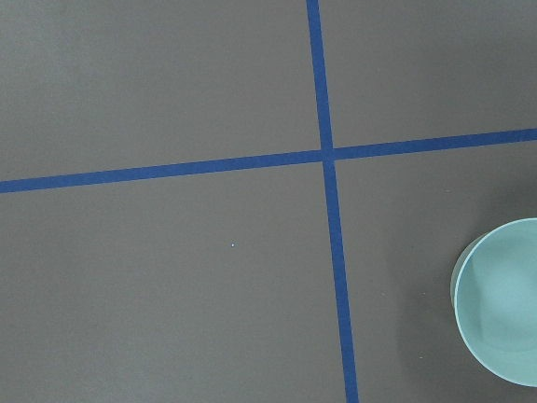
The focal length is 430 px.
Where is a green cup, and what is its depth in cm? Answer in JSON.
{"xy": [525, 277], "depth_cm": 35.3}
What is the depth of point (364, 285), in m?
0.358
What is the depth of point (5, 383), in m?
0.364
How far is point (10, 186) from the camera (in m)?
0.367
